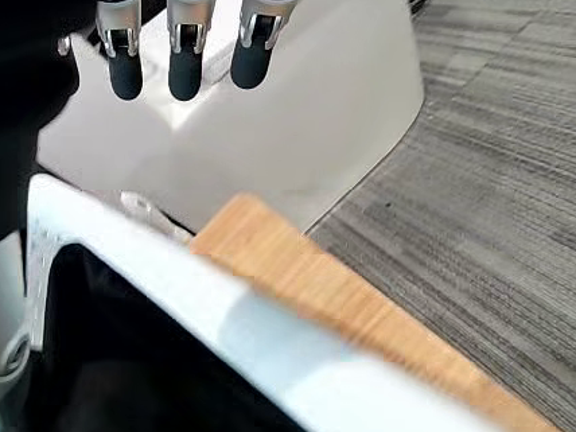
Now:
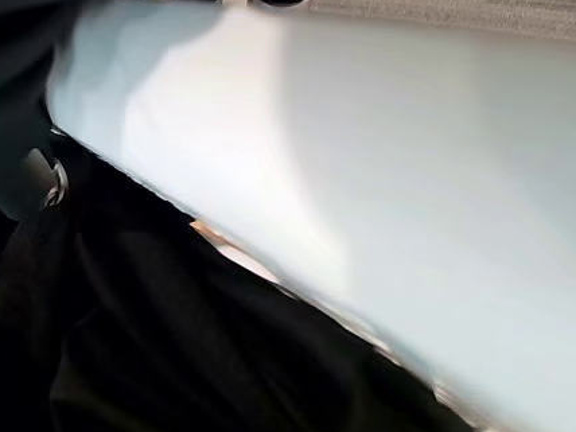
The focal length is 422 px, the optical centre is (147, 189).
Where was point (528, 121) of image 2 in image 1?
out of view
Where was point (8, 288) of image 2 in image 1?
out of view
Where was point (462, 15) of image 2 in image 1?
out of view
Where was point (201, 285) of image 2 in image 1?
out of view
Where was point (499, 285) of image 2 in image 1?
out of view
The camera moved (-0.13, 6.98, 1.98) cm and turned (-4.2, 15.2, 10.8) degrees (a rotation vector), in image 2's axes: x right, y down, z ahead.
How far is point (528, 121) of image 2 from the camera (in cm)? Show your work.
Same point in image 1: out of view, so can't triangulate
Depth by eye ≈ 4.9 cm
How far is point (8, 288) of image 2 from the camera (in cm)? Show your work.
Same point in image 1: out of view, so can't triangulate
Depth by eye ≈ 11.8 cm
